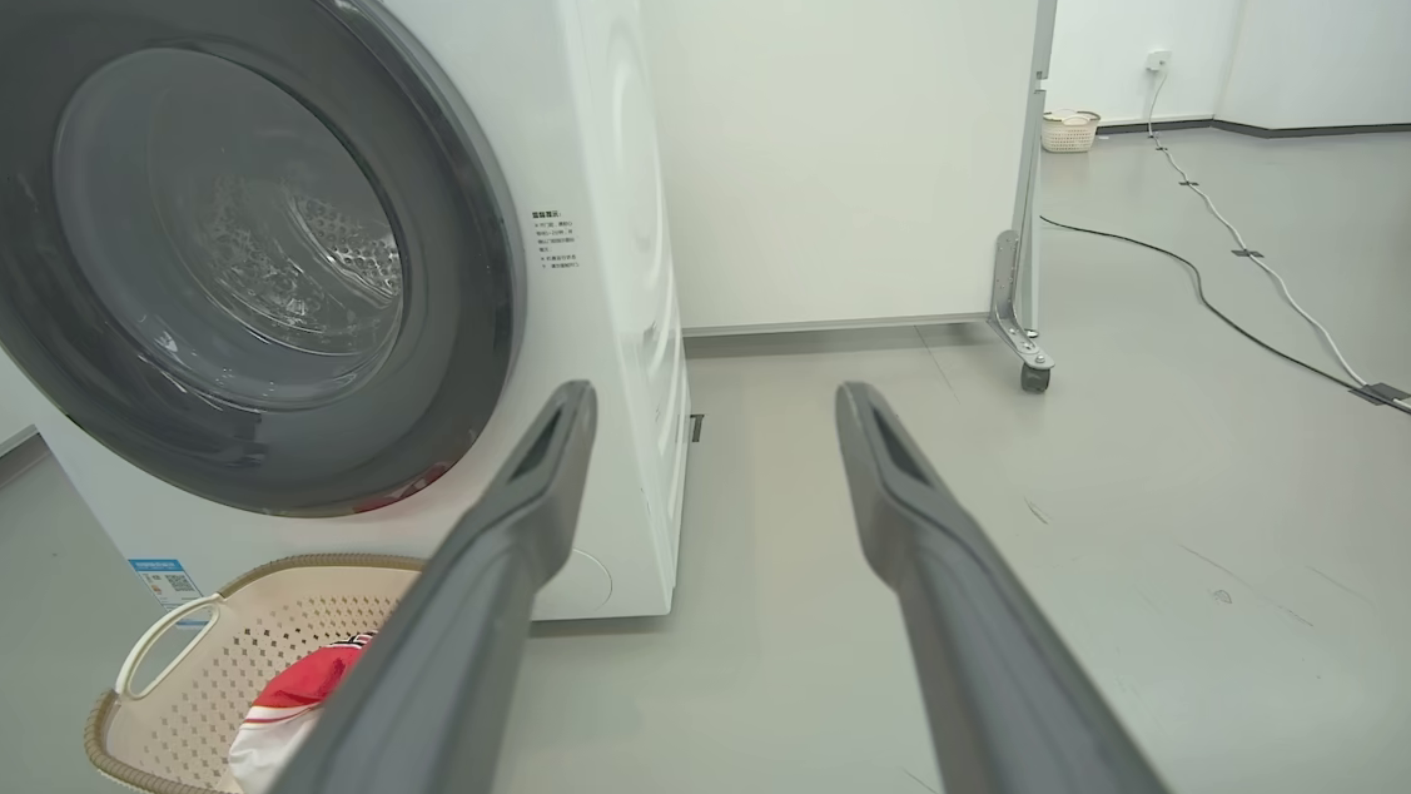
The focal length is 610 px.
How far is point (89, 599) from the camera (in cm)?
84.9
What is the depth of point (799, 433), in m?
1.03
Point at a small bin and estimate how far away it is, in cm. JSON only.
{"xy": [311, 599], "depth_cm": 65.2}
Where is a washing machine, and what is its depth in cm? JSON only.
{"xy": [277, 158], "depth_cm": 46.6}
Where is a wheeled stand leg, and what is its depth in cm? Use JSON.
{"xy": [1007, 258], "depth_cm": 107.4}
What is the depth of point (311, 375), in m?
0.58
